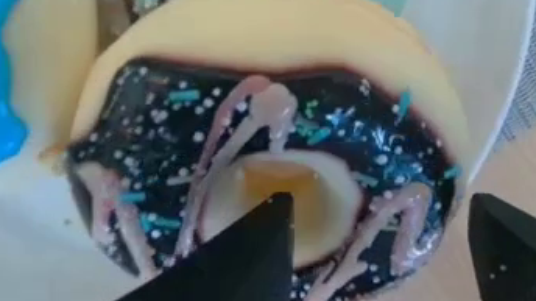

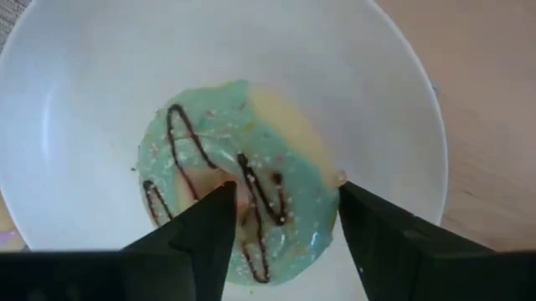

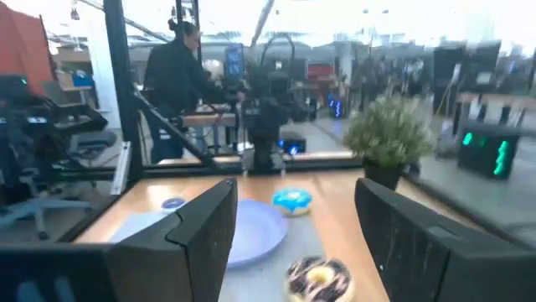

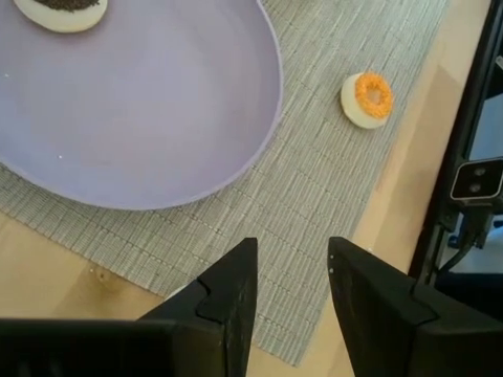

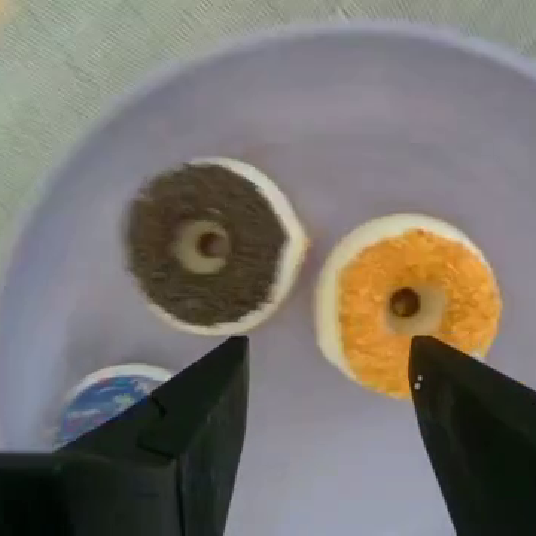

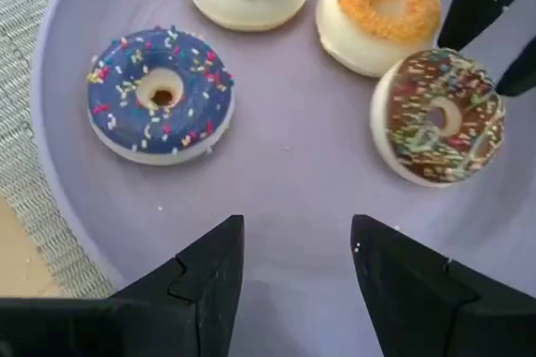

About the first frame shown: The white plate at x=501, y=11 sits 0.134 metres from the camera.
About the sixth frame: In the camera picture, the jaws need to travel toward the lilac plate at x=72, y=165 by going up.
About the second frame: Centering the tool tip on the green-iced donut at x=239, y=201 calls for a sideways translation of 0.021 metres to the left.
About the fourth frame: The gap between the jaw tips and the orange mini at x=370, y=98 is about 0.215 metres.
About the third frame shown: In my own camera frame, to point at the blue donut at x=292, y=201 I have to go down.
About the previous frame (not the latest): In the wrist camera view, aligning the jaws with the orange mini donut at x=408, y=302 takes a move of 0.026 metres to the right and 0.004 metres up.
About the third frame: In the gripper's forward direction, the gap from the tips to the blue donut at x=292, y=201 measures 0.382 metres.
